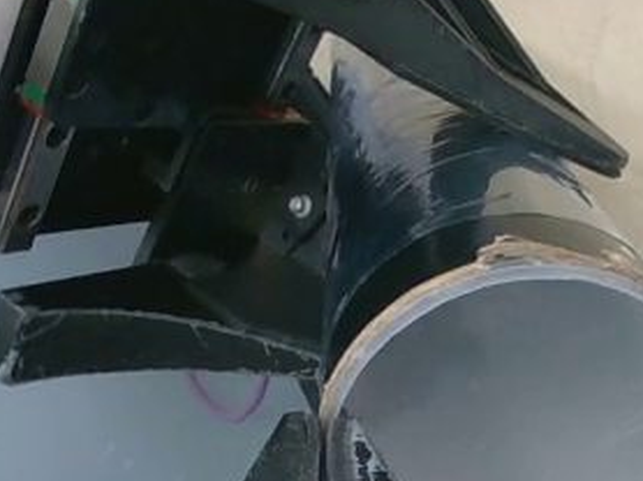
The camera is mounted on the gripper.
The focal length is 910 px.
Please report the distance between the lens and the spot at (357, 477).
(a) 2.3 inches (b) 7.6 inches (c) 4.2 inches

(c)

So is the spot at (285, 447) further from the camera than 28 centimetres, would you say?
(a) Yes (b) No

(b)

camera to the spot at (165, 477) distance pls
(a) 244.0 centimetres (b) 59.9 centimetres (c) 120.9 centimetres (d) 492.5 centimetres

(b)

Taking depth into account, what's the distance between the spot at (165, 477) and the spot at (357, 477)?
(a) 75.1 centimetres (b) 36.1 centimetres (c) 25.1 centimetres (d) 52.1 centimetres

(d)

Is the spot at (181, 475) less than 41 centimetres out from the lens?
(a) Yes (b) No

(b)

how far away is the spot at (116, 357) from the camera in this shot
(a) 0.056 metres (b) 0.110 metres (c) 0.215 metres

(c)

